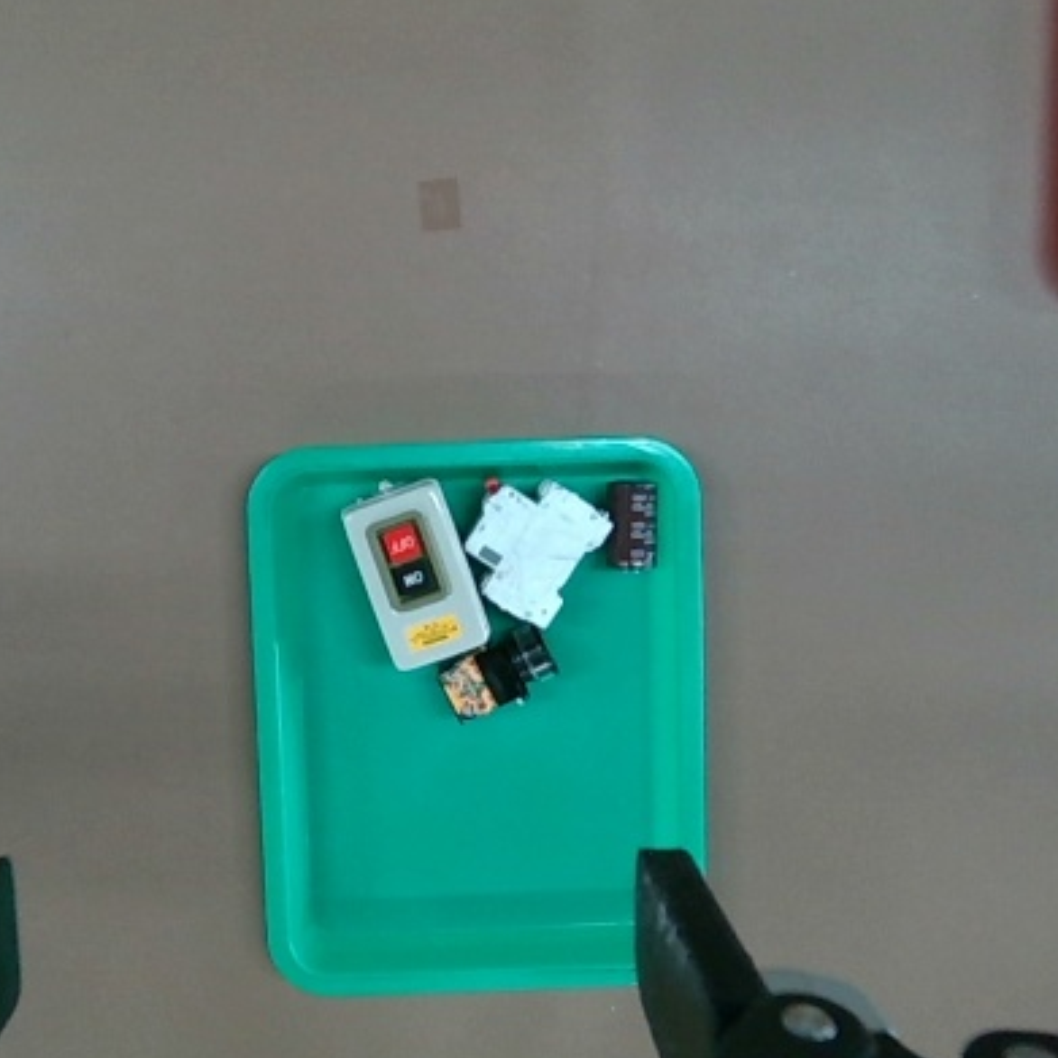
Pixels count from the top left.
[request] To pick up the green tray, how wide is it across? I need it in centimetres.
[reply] 26.8 cm
